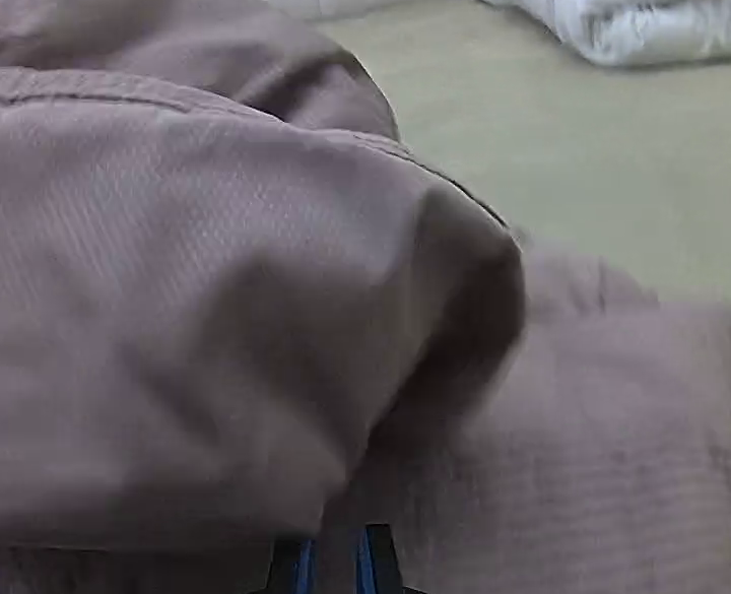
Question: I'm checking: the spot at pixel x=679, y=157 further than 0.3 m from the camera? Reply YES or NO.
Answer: YES

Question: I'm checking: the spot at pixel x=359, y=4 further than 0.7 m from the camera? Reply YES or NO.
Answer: YES

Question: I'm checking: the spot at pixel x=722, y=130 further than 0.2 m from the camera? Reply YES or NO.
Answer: YES

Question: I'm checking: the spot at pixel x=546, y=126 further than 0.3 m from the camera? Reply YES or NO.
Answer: YES

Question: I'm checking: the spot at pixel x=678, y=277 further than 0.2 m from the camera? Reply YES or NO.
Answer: YES

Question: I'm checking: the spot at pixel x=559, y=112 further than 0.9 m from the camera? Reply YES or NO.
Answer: NO

